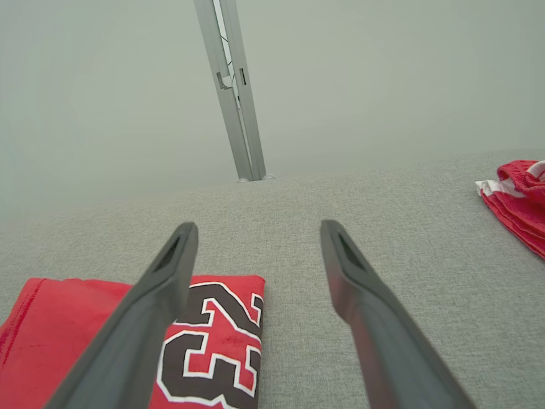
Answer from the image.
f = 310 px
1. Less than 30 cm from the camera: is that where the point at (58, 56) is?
no
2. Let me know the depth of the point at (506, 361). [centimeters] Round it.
Depth: 20 cm.
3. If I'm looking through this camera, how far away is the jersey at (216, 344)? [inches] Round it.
It's roughly 8 in from the lens.
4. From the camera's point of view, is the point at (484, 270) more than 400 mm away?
no
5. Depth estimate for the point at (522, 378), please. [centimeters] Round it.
About 19 cm from the camera.
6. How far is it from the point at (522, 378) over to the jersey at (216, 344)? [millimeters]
Roughly 190 mm in a straight line.
